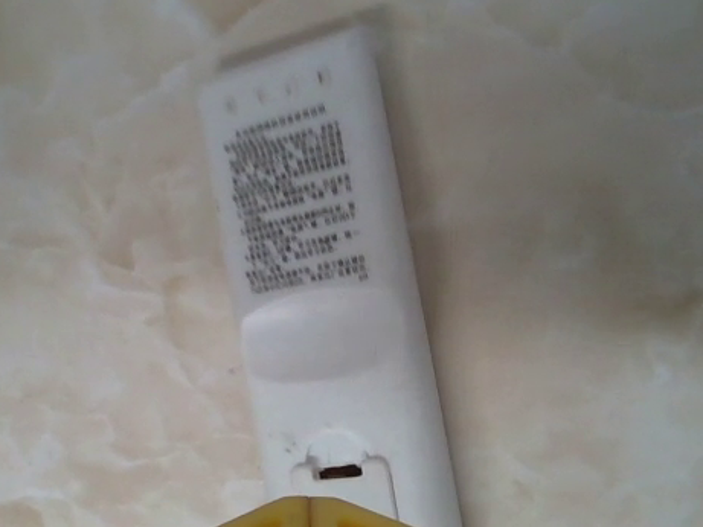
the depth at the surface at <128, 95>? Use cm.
It's roughly 18.4 cm from the lens.
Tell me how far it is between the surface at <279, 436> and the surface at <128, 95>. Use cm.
About 11.4 cm apart.
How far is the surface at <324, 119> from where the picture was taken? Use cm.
Its depth is about 15.0 cm.
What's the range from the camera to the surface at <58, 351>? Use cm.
About 18.9 cm.
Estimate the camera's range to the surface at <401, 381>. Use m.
0.140 m or so.
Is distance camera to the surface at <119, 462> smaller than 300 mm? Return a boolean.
true
